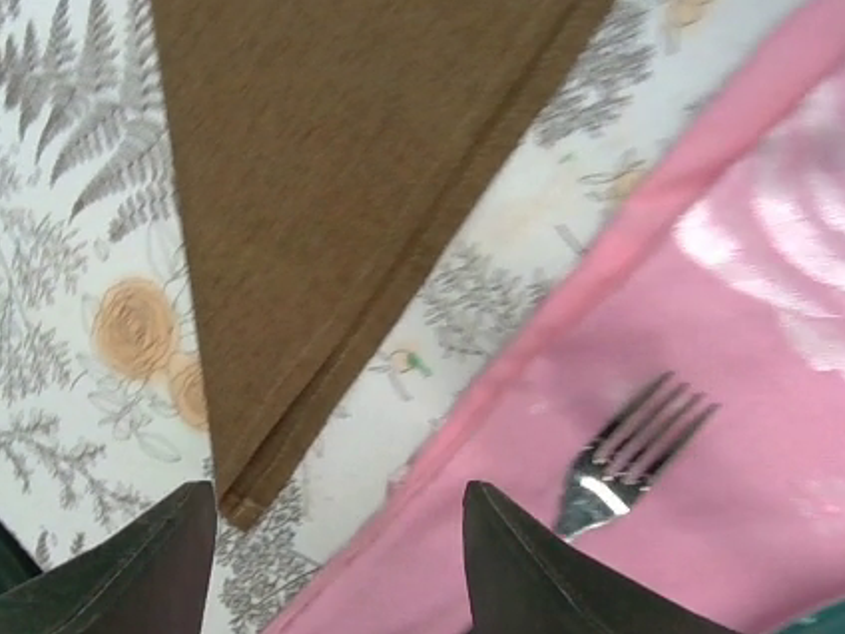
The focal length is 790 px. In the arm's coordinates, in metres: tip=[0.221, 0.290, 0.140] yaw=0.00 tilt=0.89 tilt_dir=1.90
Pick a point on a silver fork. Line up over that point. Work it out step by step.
Silver fork: pixel (654, 425)
Spot straight below the gripper: (471, 442)
Offset right in the image ≈ 0.056 m
Offset up in the image ≈ 0.006 m
Image right, in the arm's axes = (cos(yaw), sin(yaw)) = (cos(0.00), sin(0.00)) = (1.000, 0.000)
Image up, in the arm's axes = (-sin(yaw), cos(yaw)) = (0.000, 1.000)
Move = offset right * image right + offset up * image up = 0.056 * (1.000, 0.000) + 0.006 * (0.000, 1.000) = (0.056, 0.006) m
New position = tip + move = (0.221, 0.290) + (0.056, 0.006) = (0.277, 0.296) m
Distance to move = sqrt(0.056^2 + 0.006^2) = 0.056 m
Lined up before the move (within 0.02 m)? 0.056 >= 0.02, so no
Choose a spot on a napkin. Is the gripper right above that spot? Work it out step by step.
Napkin: pixel (788, 266)
Spot straight below the gripper: (471, 442)
Offset right in the image ≈ 0.091 m
Offset up in the image ≈ 0.053 m
Image right, in the arm's axes = (cos(yaw), sin(yaw)) = (cos(0.00), sin(0.00)) = (1.000, 0.000)
Image up, in the arm's axes = (-sin(yaw), cos(yaw)) = (0.000, 1.000)
Move = offset right * image right + offset up * image up = 0.091 * (1.000, 0.000) + 0.053 * (0.000, 1.000) = (0.091, 0.053) m
New position = tip + move = (0.221, 0.290) + (0.091, 0.053) = (0.312, 0.343) m
Distance to move = sqrt(0.091^2 + 0.053^2) = 0.105 m
Lined up (within 0.02 m)? 0.105 >= 0.02, so no
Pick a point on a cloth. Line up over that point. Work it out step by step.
Cloth: pixel (363, 62)
Spot straight below the gripper: (471, 442)
Offset right in the image ≈ -0.040 m
Offset up in the image ≈ 0.129 m
Image right, in the arm's axes = (cos(yaw), sin(yaw)) = (cos(0.00), sin(0.00)) = (1.000, 0.000)
Image up, in the arm's axes = (-sin(yaw), cos(yaw)) = (0.000, 1.000)
Move = offset right * image right + offset up * image up = -0.040 * (1.000, 0.000) + 0.129 * (0.000, 1.000) = (-0.040, 0.129) m
New position = tip + move = (0.221, 0.290) + (-0.040, 0.129) = (0.181, 0.419) m
Distance to move = sqrt((-0.040)^2 + 0.129^2) = 0.135 m
Lined up before the move (within 0.02 m)? 0.135 >= 0.02, so no
